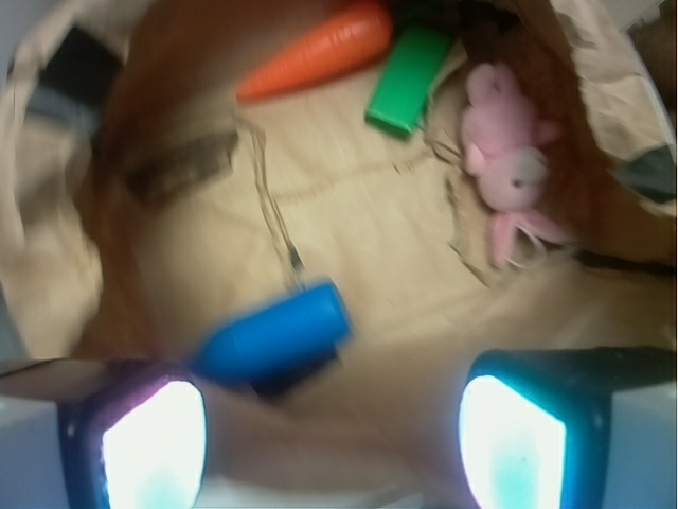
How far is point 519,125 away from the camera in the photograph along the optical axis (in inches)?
7.03

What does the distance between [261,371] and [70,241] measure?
0.325ft

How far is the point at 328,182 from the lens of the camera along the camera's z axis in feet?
0.672

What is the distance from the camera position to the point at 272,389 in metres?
0.189

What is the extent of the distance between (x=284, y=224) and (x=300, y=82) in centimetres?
8.3

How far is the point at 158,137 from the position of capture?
0.639 feet

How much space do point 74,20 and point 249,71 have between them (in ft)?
0.329

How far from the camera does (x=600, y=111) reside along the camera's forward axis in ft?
0.368

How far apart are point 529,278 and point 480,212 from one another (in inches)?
1.81

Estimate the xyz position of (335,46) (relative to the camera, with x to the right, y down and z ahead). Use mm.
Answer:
(7, -119, 190)

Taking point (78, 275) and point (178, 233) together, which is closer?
point (78, 275)

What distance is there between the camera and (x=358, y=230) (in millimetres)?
204

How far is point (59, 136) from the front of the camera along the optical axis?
11.2cm

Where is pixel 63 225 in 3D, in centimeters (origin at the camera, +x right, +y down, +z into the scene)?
(-8.5, -1.1, 10.9)

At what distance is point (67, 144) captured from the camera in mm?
113

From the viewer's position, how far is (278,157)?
0.204 m

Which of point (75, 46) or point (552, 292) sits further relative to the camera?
point (552, 292)

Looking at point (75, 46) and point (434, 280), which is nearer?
point (75, 46)

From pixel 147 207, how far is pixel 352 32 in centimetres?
15.0

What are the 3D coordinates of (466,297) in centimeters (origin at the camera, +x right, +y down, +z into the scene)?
(8.3, 2.2, 20.0)

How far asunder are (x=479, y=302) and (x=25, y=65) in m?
0.232
